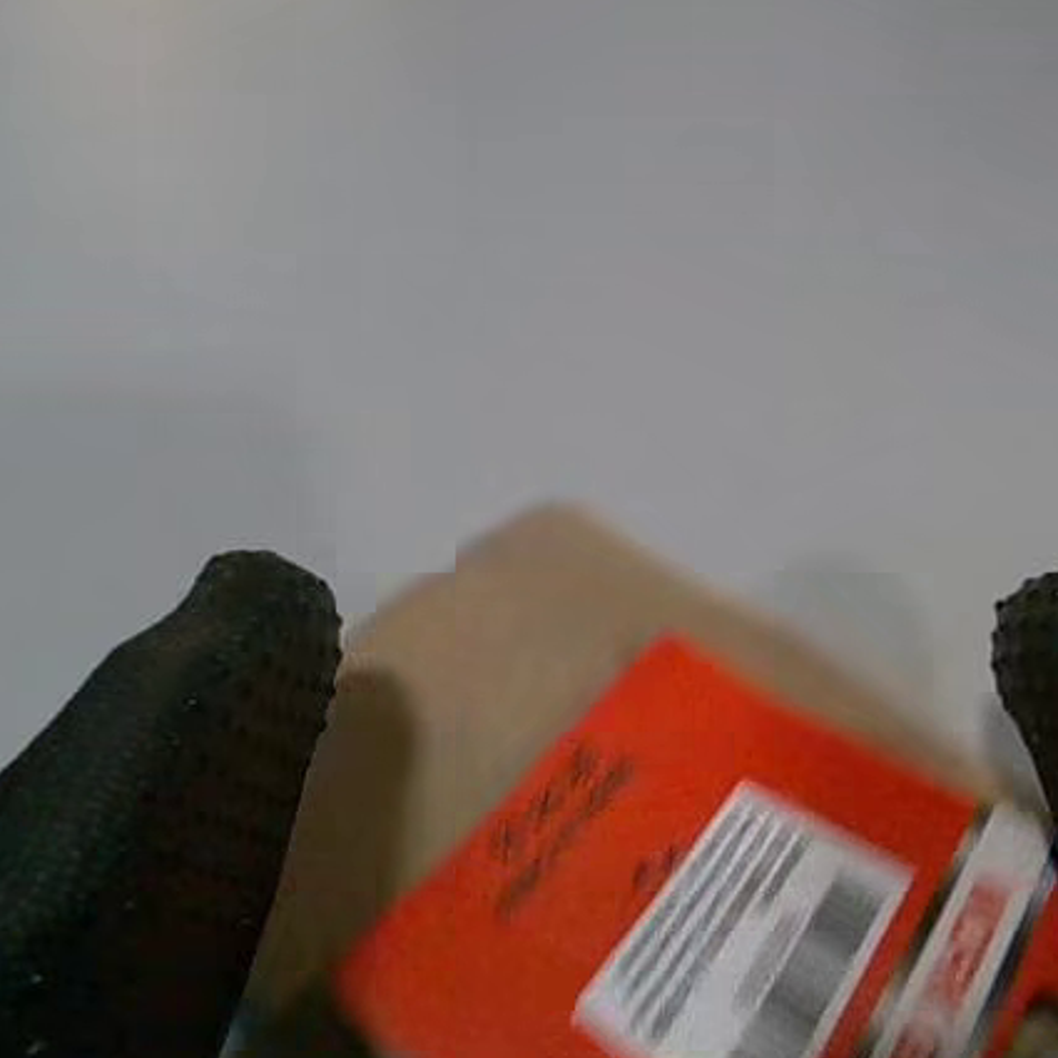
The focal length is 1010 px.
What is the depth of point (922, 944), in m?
0.096
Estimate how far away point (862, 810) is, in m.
0.105
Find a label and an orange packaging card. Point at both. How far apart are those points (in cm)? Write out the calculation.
Label: at (723, 992), depth: about 8.9 cm
Orange packaging card: at (723, 917), depth: about 9.5 cm
Difference in the image plane: about 0.4 cm
Depth difference = 9.5 - 8.9 = 0.6 cm
Total distance = sqrt(difference in the image plane^2 + depth difference^2) = sqrt(0.4^2 + 0.6^2) = 0.7 cm
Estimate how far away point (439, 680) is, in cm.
12.1
